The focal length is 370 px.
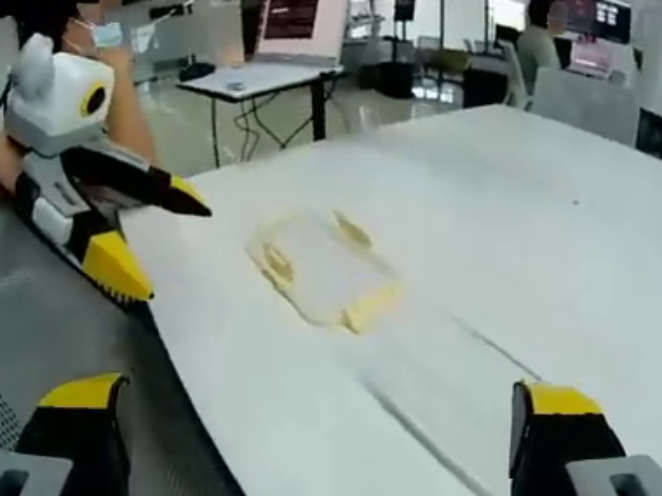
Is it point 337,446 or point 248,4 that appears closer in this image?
point 337,446

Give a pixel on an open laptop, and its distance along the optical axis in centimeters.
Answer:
[302,18], 74.1 centimeters

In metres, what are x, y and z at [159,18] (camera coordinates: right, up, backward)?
(-2.608, 3.505, -4.411)

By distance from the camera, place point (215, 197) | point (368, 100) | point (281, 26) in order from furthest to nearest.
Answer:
point (368, 100) > point (281, 26) > point (215, 197)

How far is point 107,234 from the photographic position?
204 mm

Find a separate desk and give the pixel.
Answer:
(263, 80)

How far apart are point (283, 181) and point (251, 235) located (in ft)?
0.55

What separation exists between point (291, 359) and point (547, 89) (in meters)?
1.45

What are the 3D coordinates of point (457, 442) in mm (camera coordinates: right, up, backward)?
(90, -138, -224)

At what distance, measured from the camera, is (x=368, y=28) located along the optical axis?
4.96 metres

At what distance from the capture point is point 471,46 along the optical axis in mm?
4638

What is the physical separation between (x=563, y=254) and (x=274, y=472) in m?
0.40

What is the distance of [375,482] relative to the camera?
0.670ft

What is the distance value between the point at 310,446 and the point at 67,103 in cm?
29.0

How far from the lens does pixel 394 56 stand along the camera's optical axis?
4836 mm

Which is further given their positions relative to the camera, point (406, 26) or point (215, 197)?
point (406, 26)

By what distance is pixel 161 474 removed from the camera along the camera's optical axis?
0.21 m

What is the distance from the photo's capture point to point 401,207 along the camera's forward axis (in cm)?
50.5

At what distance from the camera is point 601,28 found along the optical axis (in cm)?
216.3
